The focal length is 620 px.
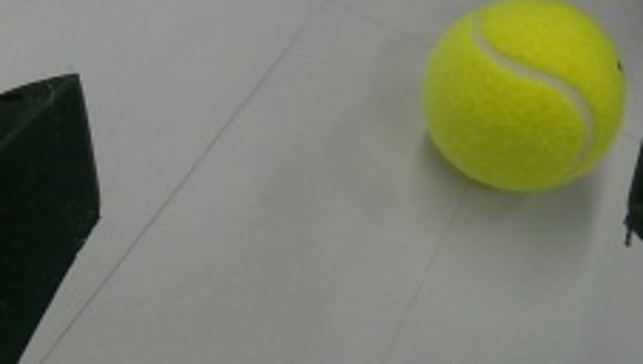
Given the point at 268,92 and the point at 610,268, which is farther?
the point at 268,92

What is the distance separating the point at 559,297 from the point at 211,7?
0.184 m

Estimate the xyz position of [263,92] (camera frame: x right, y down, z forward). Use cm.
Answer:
(-2.4, -3.6, 24.9)

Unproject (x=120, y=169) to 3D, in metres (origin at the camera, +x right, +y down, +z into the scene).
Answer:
(-0.073, -0.005, 0.225)

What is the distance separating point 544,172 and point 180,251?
122 millimetres

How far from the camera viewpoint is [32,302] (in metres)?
0.081

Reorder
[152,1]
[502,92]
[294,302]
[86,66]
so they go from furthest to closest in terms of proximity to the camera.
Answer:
[152,1]
[86,66]
[294,302]
[502,92]

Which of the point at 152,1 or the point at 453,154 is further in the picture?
the point at 152,1

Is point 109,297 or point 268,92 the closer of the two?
point 109,297

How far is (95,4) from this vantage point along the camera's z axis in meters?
0.266

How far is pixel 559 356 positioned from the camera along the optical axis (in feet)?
0.665

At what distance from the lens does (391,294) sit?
20.9 cm

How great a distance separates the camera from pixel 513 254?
22.1 cm

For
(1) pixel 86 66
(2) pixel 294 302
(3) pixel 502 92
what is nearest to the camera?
(3) pixel 502 92

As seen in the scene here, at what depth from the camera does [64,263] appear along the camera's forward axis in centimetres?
8.9

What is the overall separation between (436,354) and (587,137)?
8.3 centimetres

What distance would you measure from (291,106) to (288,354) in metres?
0.098

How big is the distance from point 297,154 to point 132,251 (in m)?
0.069

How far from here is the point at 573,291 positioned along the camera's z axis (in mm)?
215

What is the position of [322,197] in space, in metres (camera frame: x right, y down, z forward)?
(0.001, 0.006, 0.226)

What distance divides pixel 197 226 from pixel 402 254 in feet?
0.237

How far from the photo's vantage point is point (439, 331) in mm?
204

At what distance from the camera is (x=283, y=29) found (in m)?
0.267
